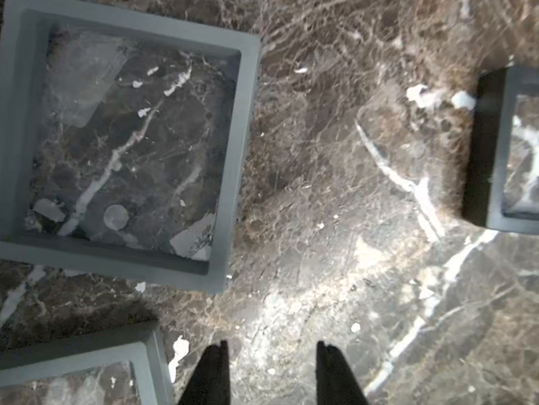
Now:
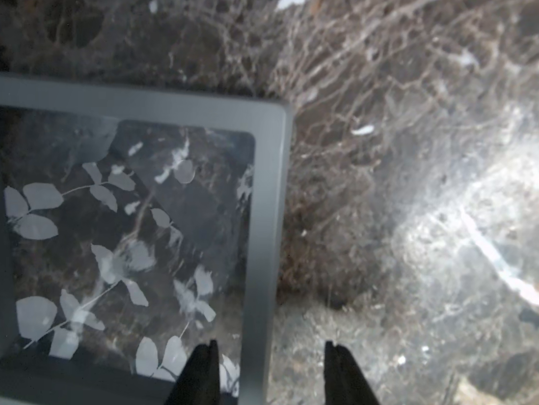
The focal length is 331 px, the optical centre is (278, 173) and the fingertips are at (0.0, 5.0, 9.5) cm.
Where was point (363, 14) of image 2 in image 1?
[303, 4]
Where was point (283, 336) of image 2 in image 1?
[243, 210]
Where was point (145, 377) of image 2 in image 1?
[133, 249]
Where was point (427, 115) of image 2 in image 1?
[337, 64]
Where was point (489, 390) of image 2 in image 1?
[374, 245]
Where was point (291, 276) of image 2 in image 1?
[252, 165]
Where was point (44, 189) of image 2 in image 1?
[76, 95]
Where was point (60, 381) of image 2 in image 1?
[65, 245]
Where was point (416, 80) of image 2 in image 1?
[331, 44]
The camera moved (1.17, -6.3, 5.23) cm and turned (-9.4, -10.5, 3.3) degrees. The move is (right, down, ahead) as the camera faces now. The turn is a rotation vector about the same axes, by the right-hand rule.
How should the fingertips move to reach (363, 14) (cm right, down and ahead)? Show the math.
Same point in image 1: (303, 4)
Lens distortion: small, but non-square pixels can throw off triangulation
Estimated depth ≈ 9.0 cm
Right of the camera ≈ 2.3 cm
Down from the camera ≈ -4.1 cm
From the fingertips = (right, down, depth) − fingertips = (2.3, -4.1, 9.0) − (0.0, 5.0, 9.5) = (2.3, -9.1, -0.5) cm
Would closing now pinch that exact spot? no
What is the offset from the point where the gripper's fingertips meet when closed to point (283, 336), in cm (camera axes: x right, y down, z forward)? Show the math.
Same point in image 1: (243, 210)
Lens distortion: small
Without the rotation = (243, 210) rotated by (9.4, 10.5, -3.3) degrees = (305, 156)
Disparity in y = 156 − 336 = -180 px
Pixels from centre = 156 − 173 = -17 px
Depth = (focal length × move down − pixels from centre × move ahead) / disparity = (331 × (-6.3) − (-17) × 5.23) / (-180) = (-2085.3 − (-88.91)) / (-180) = -1996.39 / (-180) = 11.1 cm
Right of the camera ≈ 0.2 cm
Down from the camera ≈ 5.1 cm
From the fingertips = (right, down, depth) − fingertips = (0.2, 5.1, 11.1) − (0.0, 5.0, 9.5) = (0.2, 0.1, 1.6) cm
Would closing now pinch that exact spot? maybe
